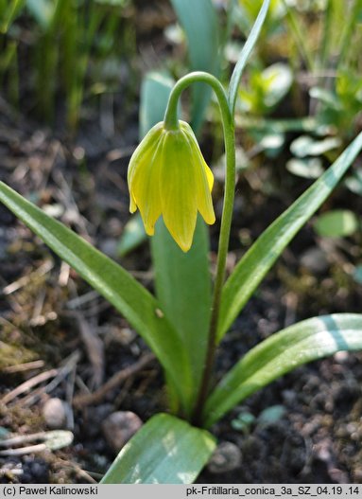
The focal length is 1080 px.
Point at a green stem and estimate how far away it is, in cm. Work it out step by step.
Pixel: (224, 219)
Edges: (201, 423), (207, 74)
Apparent size = sqrt((207 - 201)^2 + (423 - 74)^2) = 349 px
True size: about 7.4 cm
Depth = focal length * true size / apparent size = 1080 * 7.4 / 349 = 22.9 cm
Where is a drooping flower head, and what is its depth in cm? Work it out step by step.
Pixel: (171, 182)
Edges: (161, 122), (182, 250)
Apparent size = sqrt((182 - 161)^2 + (250 - 122)^2) = 130 px
True size: about 2.7 cm
Depth = focal length * true size / apparent size = 1080 * 2.7 / 130 = 22.4 cm
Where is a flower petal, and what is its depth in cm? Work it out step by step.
Pixel: (178, 189)
Edges: (174, 132), (182, 250)
Apparent size = sqrt((182 - 174)^2 + (250 - 132)^2) = 118 px
True size: about 2.5 cm
Depth = focal length * true size / apparent size = 1080 * 2.5 / 118 = 22.9 cm
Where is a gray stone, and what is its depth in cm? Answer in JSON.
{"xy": [55, 413], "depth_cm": 27.0}
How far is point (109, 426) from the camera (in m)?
0.271
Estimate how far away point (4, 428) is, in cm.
26.4
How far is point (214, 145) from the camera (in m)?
0.361
